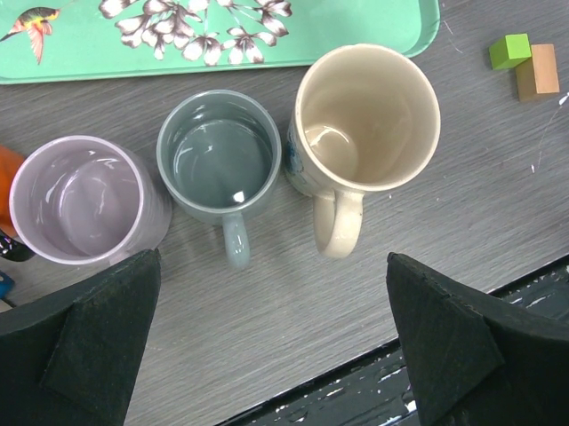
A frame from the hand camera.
Checking: how far is the point at (x=449, y=206) from the point at (x=270, y=305) (centimeters)? Format: JSON
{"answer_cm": 20.3}
Which of the point at (x=39, y=351) and the point at (x=270, y=305) is at the greater distance from the camera? Format: JSON
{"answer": "point at (x=270, y=305)"}
How far does the camera sit from the point at (x=494, y=232) (centimeters)? Format: JSON
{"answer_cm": 39.1}
